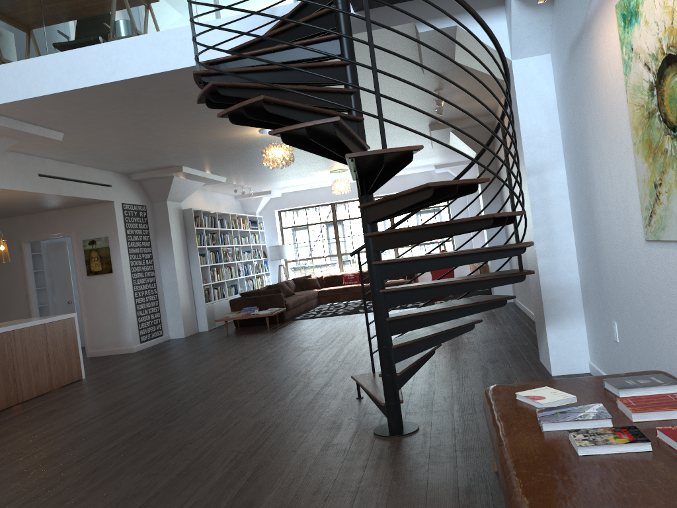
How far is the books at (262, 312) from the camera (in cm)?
1066.8
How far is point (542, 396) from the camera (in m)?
2.533
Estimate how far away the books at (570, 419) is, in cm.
222.4
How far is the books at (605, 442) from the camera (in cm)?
195.3
